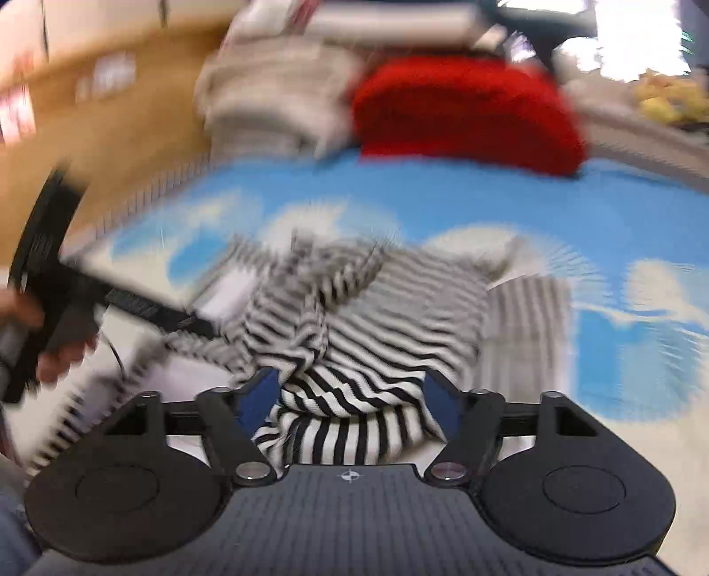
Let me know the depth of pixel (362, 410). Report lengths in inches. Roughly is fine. 10 inches
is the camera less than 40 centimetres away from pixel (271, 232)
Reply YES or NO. NO
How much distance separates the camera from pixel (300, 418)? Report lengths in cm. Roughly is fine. 26 centimetres
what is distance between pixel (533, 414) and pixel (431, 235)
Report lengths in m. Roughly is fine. 0.42 metres
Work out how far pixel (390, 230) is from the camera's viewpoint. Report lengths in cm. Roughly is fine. 50 centimetres
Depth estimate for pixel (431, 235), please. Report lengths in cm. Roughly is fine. 48 centimetres
